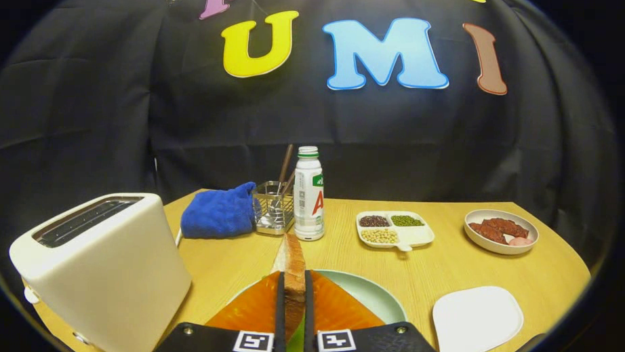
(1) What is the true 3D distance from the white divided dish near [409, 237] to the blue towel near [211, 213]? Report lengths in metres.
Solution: approx 0.401 metres
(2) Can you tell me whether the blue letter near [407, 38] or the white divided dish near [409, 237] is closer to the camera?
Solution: Looks like the white divided dish.
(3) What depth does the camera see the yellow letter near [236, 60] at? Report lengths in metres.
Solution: Estimated at 0.655 metres.
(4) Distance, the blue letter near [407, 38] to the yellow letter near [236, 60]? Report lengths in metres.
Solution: The distance is about 0.580 metres.
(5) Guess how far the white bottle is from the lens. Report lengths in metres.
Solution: 0.399 metres.
